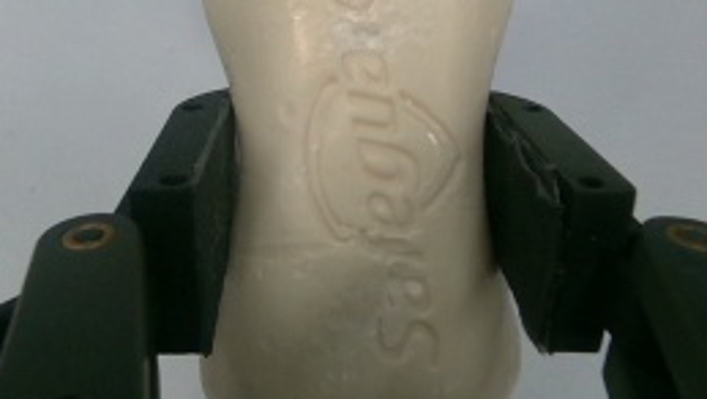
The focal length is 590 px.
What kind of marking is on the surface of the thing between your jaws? It has moulded lettering with a curved outline around part of it.
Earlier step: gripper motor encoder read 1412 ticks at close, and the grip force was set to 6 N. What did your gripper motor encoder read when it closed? 1412 ticks
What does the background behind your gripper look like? It is a plain, pale greyish surface.
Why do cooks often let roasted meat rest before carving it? Resting helps the meat hold on to its juices when it is cut.
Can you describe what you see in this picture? A cream-coloured bar with a narrowed middle and raised lettering sits between the two dark jaws of my gripper, against a plain pale background.
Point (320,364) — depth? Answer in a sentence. Its depth is about 80 mm.
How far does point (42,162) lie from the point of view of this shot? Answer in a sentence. The camera is 203 mm from point (42,162).
